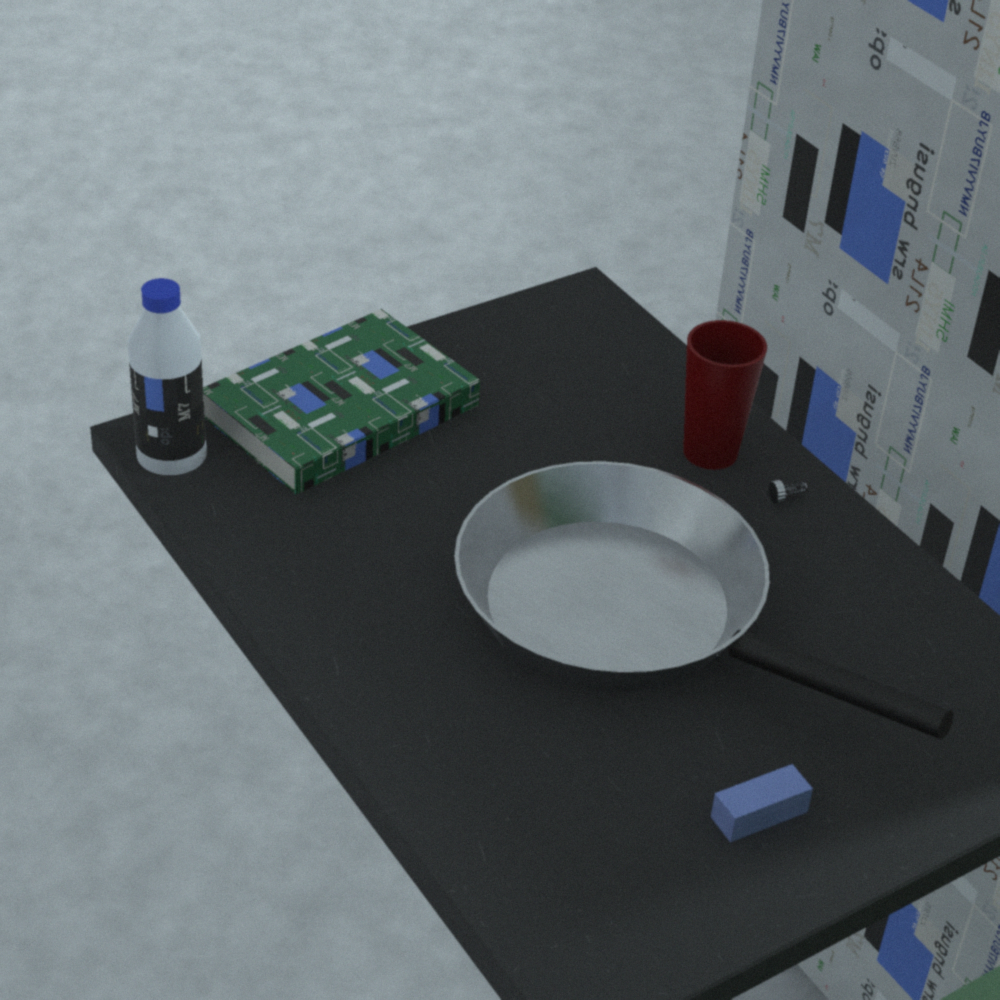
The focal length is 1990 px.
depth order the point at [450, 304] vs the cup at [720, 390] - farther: point at [450, 304]
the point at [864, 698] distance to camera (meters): 1.4
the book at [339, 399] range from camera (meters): 1.7
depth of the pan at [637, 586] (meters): 1.6
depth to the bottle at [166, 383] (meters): 1.6
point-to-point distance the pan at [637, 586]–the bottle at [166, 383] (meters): 0.4
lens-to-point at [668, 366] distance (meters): 1.8
